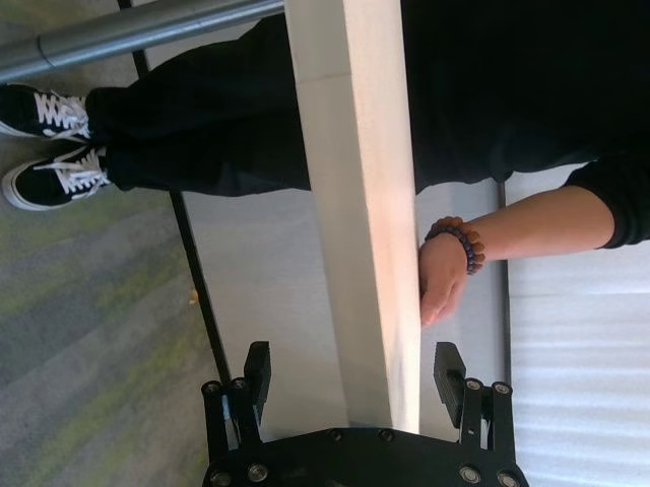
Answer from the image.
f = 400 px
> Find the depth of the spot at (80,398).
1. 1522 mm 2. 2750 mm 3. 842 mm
3. 842 mm
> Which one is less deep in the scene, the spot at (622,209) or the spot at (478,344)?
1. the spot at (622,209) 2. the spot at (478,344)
1. the spot at (622,209)
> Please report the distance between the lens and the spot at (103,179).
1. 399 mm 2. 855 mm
2. 855 mm
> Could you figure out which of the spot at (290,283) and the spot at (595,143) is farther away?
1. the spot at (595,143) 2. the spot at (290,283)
2. the spot at (290,283)
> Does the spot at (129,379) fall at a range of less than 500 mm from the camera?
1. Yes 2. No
2. No
